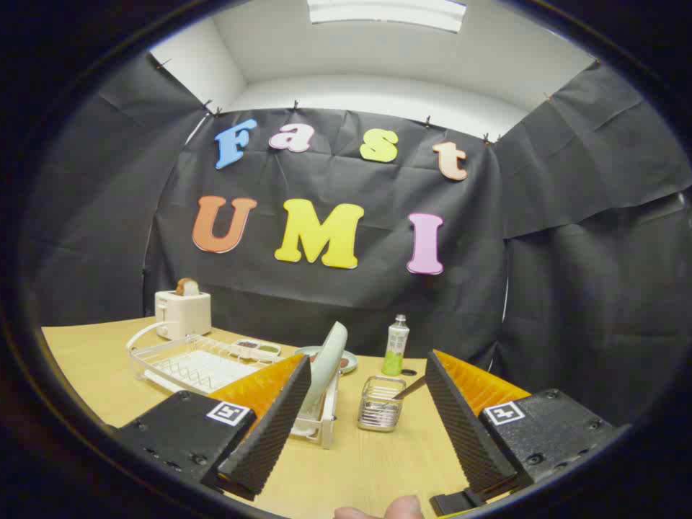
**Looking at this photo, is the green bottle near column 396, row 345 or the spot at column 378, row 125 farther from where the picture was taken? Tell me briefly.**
The farther one is the spot at column 378, row 125.

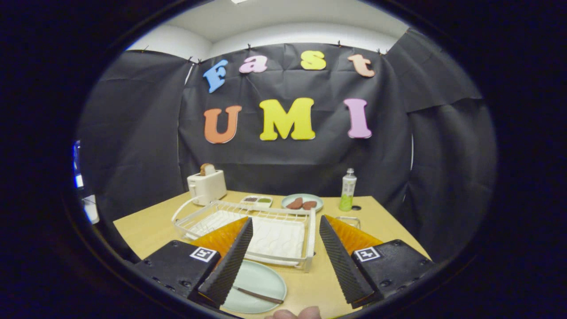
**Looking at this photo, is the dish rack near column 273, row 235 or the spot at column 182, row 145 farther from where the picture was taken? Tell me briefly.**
The farther one is the spot at column 182, row 145.

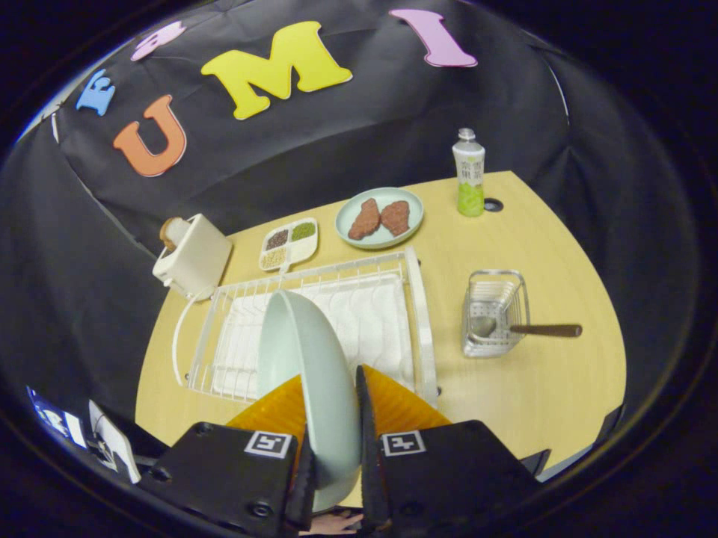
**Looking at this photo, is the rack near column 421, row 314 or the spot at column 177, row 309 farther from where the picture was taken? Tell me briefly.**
The farther one is the spot at column 177, row 309.

